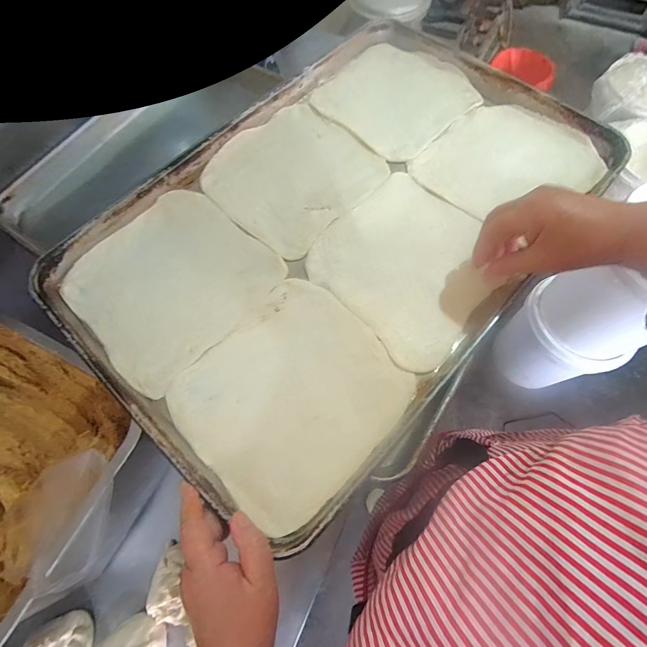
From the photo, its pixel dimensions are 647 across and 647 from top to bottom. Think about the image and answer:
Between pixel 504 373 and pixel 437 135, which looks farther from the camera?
pixel 504 373

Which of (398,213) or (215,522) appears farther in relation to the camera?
(398,213)

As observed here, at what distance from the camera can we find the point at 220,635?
222mm

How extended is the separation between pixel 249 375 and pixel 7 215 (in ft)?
1.36

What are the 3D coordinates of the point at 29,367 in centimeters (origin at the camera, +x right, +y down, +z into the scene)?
(-37.8, 5.9, 46.5)

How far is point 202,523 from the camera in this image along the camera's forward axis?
0.27 metres

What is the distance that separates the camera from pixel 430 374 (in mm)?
335

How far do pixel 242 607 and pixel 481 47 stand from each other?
2117 millimetres

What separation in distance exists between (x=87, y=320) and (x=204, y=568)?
28.5 centimetres

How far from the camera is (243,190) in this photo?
1.430 ft

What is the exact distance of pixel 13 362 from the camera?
1.506 feet

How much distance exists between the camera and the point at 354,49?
52.3 cm

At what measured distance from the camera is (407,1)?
1210 mm

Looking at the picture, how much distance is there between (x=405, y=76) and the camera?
1.653ft

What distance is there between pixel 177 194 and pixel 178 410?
0.27 m

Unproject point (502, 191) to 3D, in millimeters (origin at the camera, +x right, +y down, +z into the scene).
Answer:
(216, -156, 410)

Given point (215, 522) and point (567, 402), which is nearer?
point (215, 522)

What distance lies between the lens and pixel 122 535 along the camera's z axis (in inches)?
16.32

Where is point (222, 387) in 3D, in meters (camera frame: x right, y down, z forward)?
(-0.095, 0.062, 0.330)

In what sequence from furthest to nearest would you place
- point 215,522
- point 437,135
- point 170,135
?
point 170,135 > point 437,135 > point 215,522

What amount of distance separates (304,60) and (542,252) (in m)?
0.81

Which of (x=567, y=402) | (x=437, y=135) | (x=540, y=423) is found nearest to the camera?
(x=437, y=135)

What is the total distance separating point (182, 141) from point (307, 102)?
0.23 metres
